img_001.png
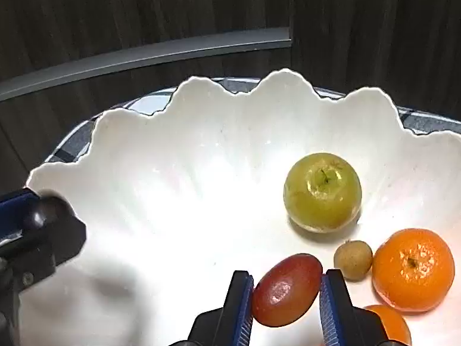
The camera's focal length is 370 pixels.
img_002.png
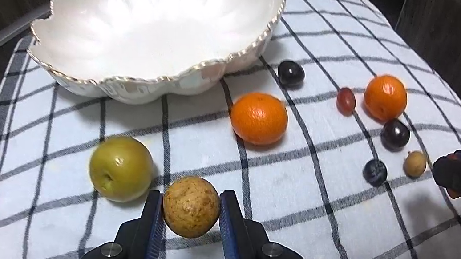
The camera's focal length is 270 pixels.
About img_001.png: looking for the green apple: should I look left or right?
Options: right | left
right
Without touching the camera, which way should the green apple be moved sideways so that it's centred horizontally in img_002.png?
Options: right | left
right
